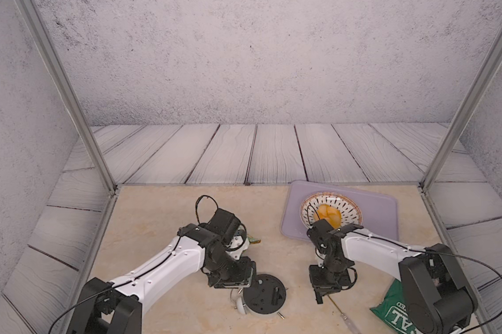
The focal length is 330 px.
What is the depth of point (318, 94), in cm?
100.3
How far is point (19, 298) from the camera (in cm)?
78.1
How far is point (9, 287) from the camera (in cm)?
74.4
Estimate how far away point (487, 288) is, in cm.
96.3
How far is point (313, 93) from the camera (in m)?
0.997
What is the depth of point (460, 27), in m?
0.863
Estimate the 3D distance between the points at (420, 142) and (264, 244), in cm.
63.7
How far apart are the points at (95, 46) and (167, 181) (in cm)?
50.6
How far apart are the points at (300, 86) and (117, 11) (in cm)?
52.0
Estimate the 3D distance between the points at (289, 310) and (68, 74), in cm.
91.7
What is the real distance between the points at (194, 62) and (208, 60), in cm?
4.0
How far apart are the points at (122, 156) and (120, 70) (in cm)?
32.3
